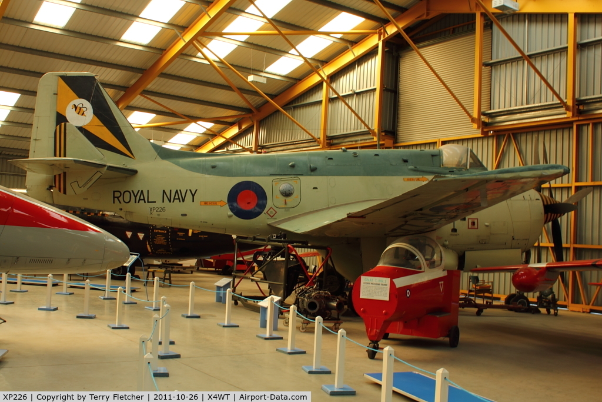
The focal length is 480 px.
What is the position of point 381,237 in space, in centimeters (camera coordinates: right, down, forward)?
(174, 79, 1049)

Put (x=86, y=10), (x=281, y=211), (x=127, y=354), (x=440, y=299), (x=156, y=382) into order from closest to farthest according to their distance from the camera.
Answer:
(x=156, y=382) → (x=127, y=354) → (x=440, y=299) → (x=281, y=211) → (x=86, y=10)

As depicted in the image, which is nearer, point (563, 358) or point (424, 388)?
point (424, 388)

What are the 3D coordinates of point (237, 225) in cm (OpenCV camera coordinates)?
(-147, 57, 1114)

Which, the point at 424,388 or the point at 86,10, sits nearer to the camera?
the point at 424,388

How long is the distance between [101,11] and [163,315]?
13.8m

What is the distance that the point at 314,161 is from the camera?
11227 millimetres

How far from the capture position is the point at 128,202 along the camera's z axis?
11047mm

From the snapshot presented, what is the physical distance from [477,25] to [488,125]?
3.49m

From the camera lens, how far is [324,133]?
23.0 metres

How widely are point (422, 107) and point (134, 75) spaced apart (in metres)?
12.5

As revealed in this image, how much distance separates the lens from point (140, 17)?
1730 centimetres

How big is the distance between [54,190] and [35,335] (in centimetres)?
444

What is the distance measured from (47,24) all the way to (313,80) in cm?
1162

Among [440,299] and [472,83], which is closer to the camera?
[440,299]

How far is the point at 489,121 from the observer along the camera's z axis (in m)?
17.5

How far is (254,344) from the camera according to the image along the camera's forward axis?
7742mm

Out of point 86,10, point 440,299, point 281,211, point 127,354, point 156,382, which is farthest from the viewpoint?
point 86,10

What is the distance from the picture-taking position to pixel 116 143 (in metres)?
11.4

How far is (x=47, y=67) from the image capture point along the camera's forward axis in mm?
19766

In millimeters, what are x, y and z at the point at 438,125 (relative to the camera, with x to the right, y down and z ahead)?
(5540, -3048, 19469)

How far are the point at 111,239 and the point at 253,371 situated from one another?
258 centimetres

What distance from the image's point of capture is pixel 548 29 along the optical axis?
16.2 m
